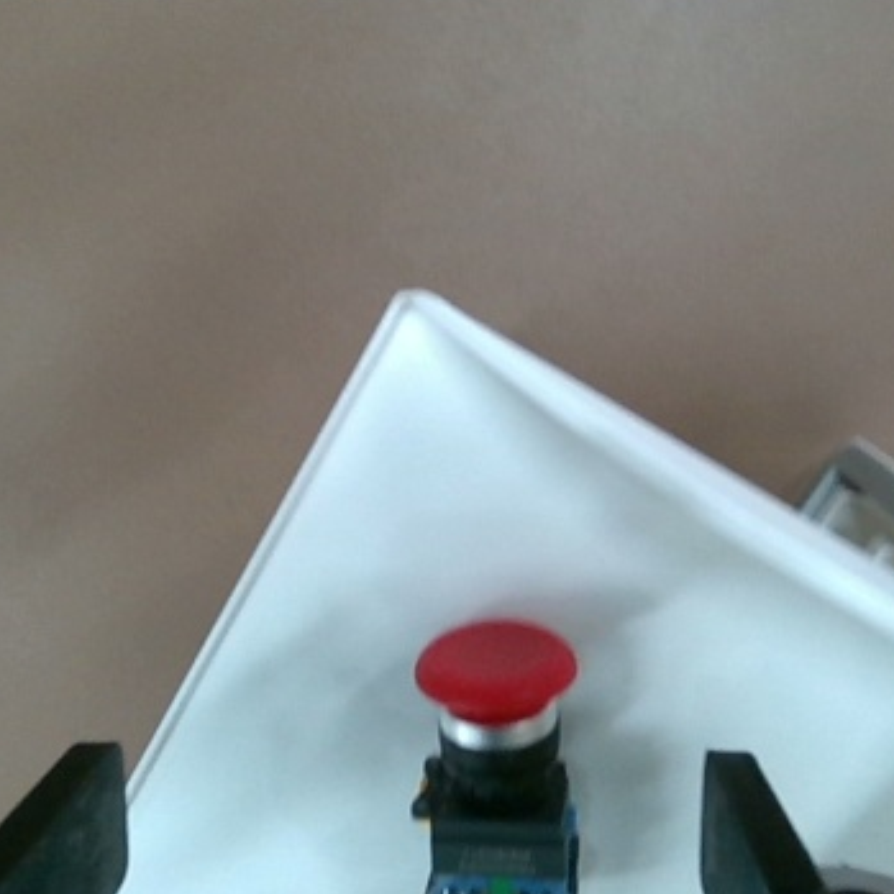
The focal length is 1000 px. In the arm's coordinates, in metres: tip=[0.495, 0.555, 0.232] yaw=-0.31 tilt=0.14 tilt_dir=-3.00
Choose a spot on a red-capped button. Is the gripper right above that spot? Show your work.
Red-capped button: pixel (495, 669)
Going straight down, the gripper lands at: (489, 580)
Gap right in the image ≈ 0.005 m
Gap up in the image ≈ -0.014 m
Image right, in the arm's axes = (cos(yaw), sin(yaw)) = (cos(-0.31), sin(-0.31)) = (0.952, -0.305)
Image up, in the arm's axes = (-sin(yaw), cos(yaw)) = (0.305, 0.952)
Move = gap right * image right + gap up * image up = 0.005 * (0.952, -0.305) + (-0.014) * (0.305, 0.952) = (0.000, -0.015) m
New position = tip + move = (0.495, 0.555) + (0.000, -0.015) = (0.495, 0.540) m
Distance to move = sqrt(0.000^2 + (-0.015)^2) = 0.015 m
Lined up (within 0.02 m)? 0.015 < 0.02, so yes
